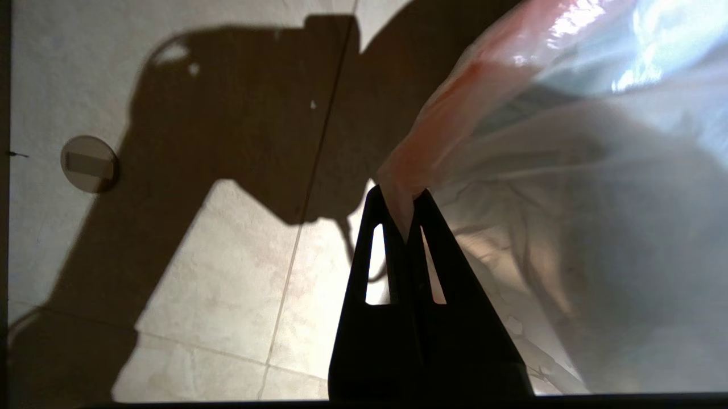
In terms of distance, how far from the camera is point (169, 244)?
400 mm

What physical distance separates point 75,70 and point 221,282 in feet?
0.83

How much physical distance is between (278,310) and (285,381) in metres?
0.09

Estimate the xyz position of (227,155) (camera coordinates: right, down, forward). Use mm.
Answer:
(-136, -54, 373)

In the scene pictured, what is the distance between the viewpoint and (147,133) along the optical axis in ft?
1.21

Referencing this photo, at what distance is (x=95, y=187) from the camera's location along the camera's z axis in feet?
1.26

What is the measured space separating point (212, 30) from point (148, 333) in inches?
13.41

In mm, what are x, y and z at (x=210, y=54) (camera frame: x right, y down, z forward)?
(-144, -147, 349)

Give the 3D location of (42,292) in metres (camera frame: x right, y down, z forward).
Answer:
(-0.364, 0.094, 0.420)

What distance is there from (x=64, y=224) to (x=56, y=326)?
0.426 ft

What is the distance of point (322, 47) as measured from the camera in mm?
345

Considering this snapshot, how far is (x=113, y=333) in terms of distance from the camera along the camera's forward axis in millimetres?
430

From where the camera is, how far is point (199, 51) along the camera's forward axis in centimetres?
34.9

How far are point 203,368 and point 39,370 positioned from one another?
19.9 centimetres

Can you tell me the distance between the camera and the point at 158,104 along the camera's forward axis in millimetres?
362

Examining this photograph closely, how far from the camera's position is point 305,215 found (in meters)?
0.39

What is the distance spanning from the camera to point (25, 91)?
36.3 centimetres

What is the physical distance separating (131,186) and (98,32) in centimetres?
14.8
